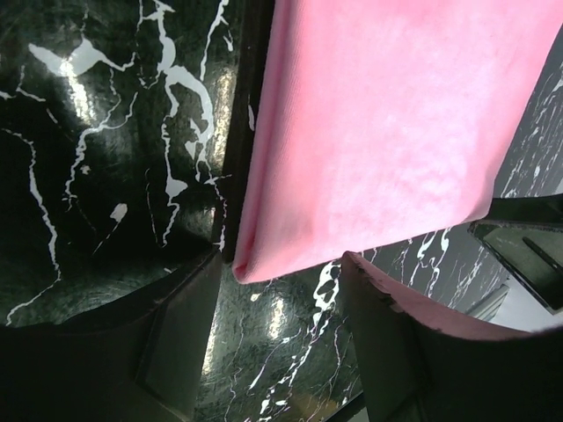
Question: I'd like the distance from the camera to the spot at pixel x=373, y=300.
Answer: 3.9 inches

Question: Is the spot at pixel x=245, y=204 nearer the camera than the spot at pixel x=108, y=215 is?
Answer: no

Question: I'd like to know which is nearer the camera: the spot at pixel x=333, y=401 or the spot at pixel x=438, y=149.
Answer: the spot at pixel x=438, y=149

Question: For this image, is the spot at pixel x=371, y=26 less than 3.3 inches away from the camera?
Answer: no

